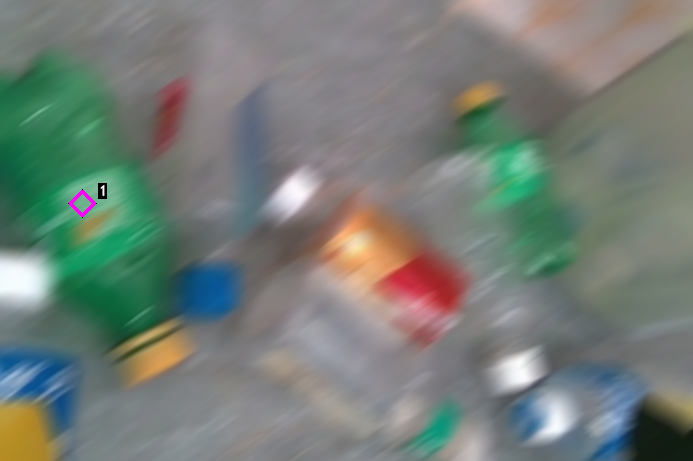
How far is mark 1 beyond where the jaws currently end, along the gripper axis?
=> 0.164 m.
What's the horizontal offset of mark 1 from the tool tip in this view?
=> Left 0.112 m.
